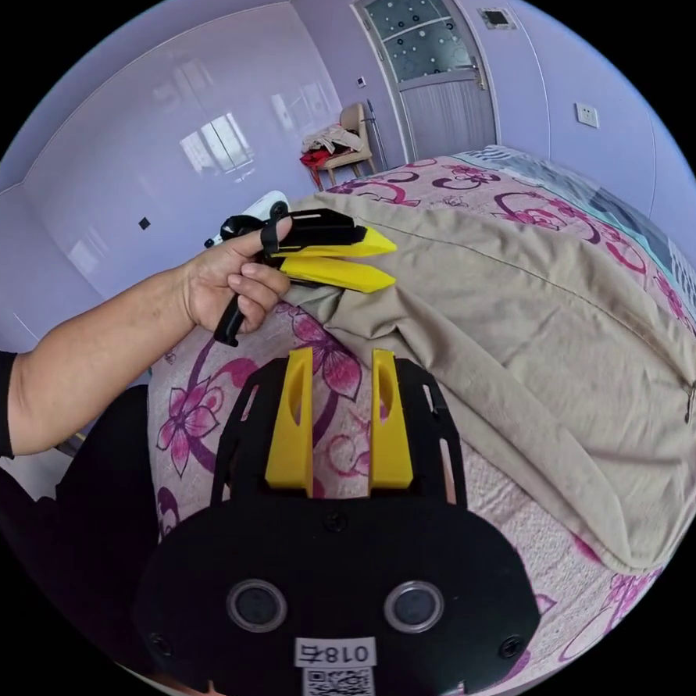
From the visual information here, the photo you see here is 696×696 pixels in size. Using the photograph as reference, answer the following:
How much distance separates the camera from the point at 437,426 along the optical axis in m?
0.08

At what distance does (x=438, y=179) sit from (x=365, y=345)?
0.50 meters

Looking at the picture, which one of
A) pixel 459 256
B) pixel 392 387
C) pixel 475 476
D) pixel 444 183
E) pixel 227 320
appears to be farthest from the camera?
pixel 444 183

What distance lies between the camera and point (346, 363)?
0.671 feet

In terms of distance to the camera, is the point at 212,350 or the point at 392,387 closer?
the point at 392,387

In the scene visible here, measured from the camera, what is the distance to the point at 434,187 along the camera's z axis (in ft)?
1.27

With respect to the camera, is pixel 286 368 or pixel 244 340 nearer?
pixel 286 368

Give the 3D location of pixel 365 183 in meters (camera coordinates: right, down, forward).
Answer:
(0.049, -0.422, 0.478)

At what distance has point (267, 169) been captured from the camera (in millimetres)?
1444

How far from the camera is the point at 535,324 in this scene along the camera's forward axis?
0.552 feet

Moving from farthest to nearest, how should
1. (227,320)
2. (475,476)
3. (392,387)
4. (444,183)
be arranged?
(444,183) > (227,320) > (475,476) > (392,387)

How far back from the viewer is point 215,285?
0.19 m

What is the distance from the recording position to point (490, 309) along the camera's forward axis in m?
0.19

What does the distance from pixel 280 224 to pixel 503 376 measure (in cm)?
22.8

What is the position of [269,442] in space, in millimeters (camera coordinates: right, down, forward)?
(-27, 32, 68)

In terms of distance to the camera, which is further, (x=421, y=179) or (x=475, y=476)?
(x=421, y=179)

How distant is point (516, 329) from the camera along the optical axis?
0.17 m

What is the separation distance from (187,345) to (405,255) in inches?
12.91

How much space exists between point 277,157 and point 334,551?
224.7cm

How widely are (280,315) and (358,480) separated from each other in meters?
0.20

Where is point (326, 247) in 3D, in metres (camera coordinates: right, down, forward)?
(-0.018, -0.087, 0.179)

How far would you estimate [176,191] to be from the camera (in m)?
1.20

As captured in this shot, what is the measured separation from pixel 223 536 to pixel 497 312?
24.9cm
